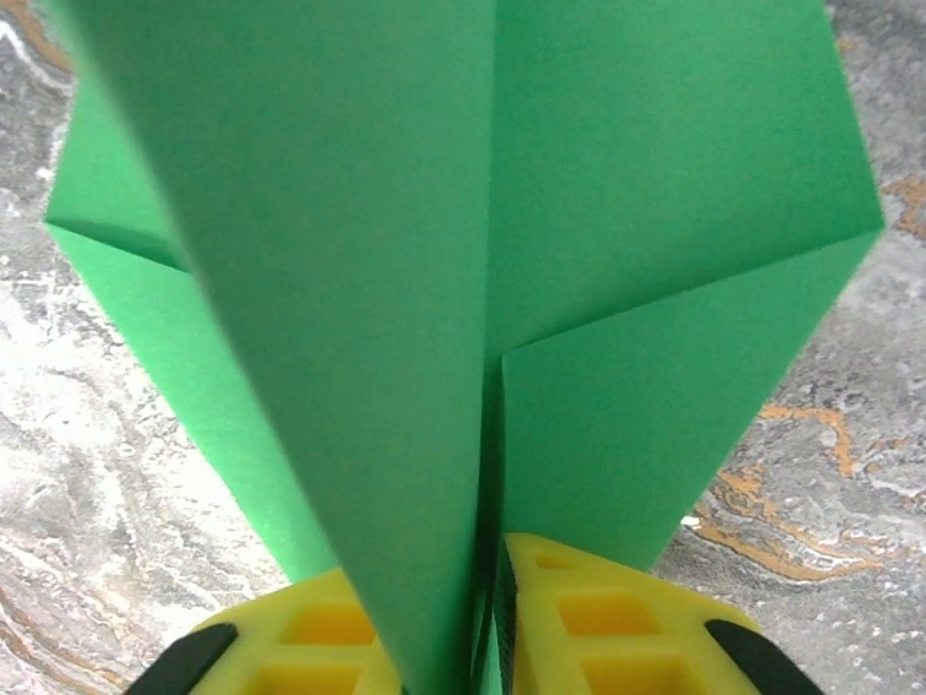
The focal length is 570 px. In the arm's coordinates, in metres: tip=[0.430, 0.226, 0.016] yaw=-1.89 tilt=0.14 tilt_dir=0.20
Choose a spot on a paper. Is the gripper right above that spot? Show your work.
Paper: pixel (615, 199)
Where the gripper would land: (471, 557)
Offset right in the image ≈ 0.019 m
Offset up in the image ≈ 0.058 m
Image right, in the arm's axes = (cos(yaw), sin(yaw)) = (cos(-1.89), sin(-1.89)) = (-0.314, -0.949)
Image up, in the arm's axes = (-sin(yaw), cos(yaw)) = (0.949, -0.314)
Move = offset right * image right + offset up * image up = 0.019 * (-0.314, -0.949) + 0.058 * (0.949, -0.314) = (0.049, -0.036) m
New position = tip + move = (0.430, 0.226) + (0.049, -0.036) = (0.479, 0.190) m
Length of the move = sqrt(0.049^2 + (-0.036)^2) = 0.061 m
Lined up (within 0.02 m)? 0.061 >= 0.02, so no
